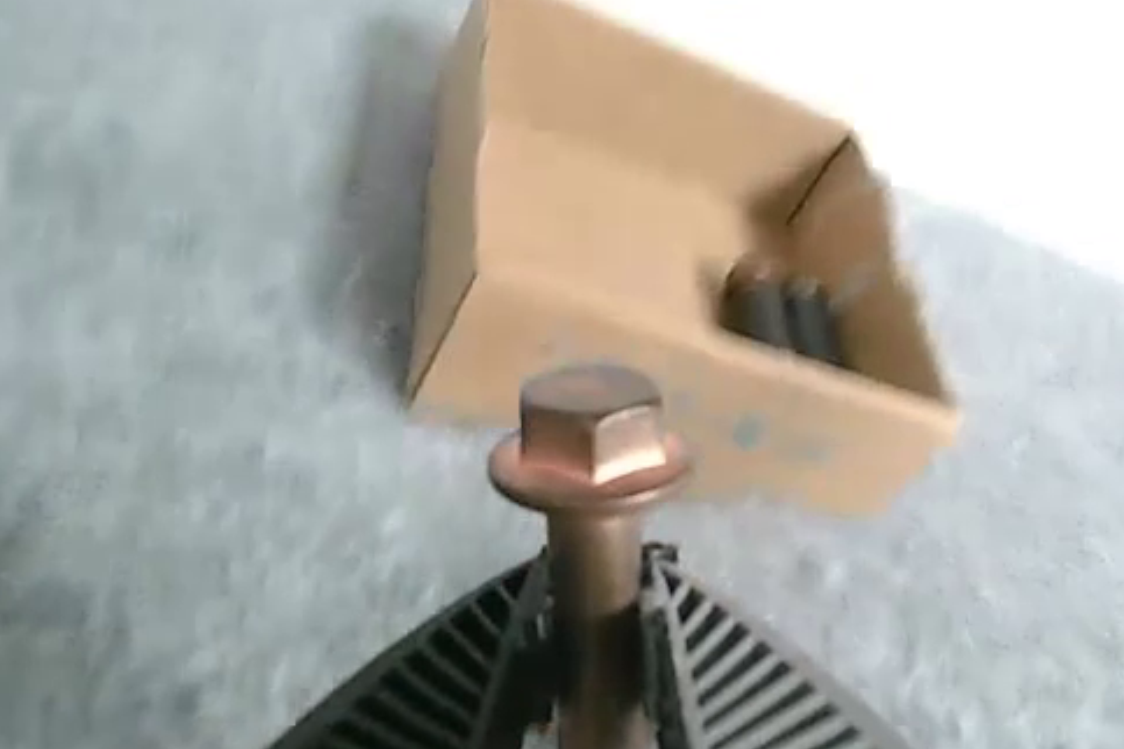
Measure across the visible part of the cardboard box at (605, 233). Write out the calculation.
Real span ~ 16.1 cm
Edges: (429, 181), (922, 329)
Apparent span = sqrt((922 - 429)**2 + (329 - 181)**2) = 515 px
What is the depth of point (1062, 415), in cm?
43.6
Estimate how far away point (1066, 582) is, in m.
0.365
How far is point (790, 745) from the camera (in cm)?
9.5
